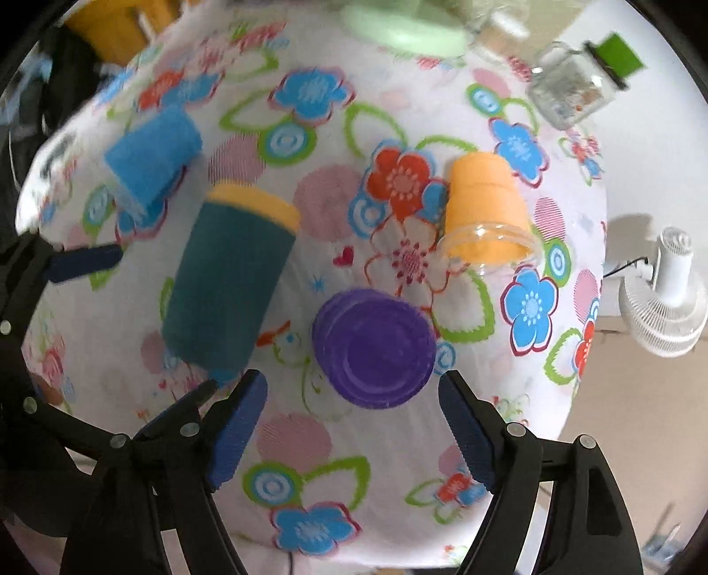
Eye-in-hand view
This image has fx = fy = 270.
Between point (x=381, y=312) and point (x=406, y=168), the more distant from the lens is point (x=406, y=168).
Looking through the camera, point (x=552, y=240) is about 8.6 inches away.
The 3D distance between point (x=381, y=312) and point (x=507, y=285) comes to 6.1 inches.
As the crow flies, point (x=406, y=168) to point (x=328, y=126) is 3.0 inches.
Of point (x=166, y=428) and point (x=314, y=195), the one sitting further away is point (x=314, y=195).
